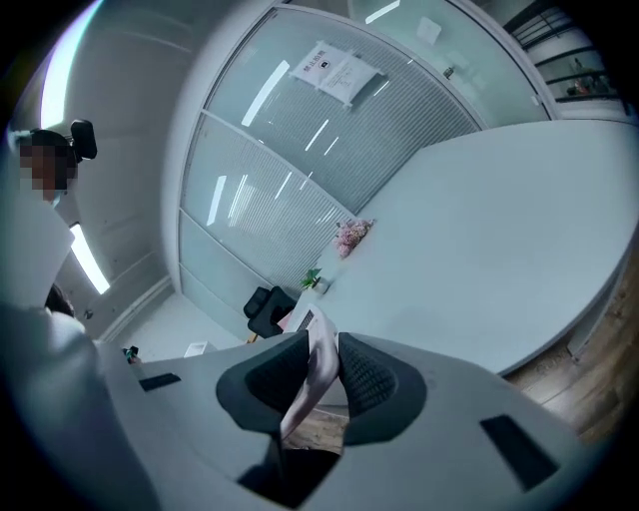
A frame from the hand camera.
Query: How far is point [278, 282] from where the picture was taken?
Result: In camera coordinates, point [278, 282] has a depth of 158.8 cm.
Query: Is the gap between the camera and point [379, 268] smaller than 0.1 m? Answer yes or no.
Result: No
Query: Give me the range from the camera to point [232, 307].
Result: The camera sees point [232, 307] at a depth of 214.2 cm.
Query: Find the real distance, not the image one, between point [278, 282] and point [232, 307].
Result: The distance from point [278, 282] to point [232, 307] is 123.5 cm.
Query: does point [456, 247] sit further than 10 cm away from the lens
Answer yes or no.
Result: Yes
